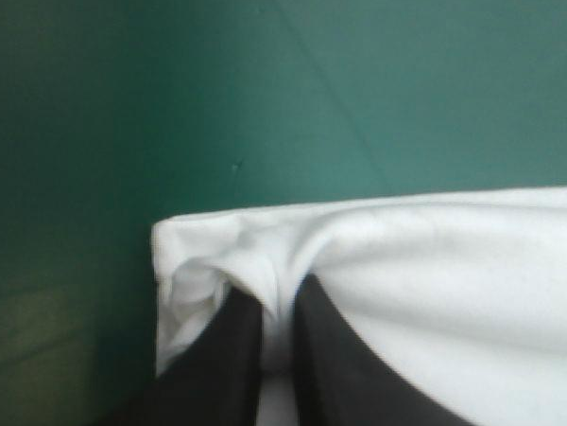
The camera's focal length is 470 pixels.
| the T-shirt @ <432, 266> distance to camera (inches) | 4.8 |
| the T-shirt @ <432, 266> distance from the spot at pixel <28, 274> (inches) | 4.2 |
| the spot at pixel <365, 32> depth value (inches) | 5.2 |
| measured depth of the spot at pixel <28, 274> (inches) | 5.0 |
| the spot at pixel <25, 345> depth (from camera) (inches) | 5.0 |
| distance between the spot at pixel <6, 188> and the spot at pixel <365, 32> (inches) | 4.3 |
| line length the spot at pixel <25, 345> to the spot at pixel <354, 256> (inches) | 3.6 |
